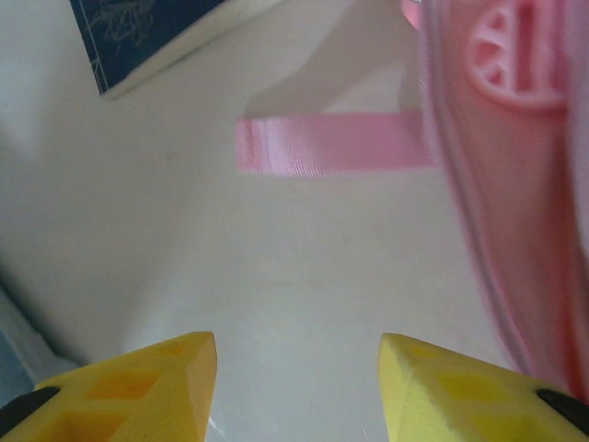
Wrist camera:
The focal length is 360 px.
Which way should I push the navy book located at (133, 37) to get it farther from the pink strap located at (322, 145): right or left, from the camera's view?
Left.
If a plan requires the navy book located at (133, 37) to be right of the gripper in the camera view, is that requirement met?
No.
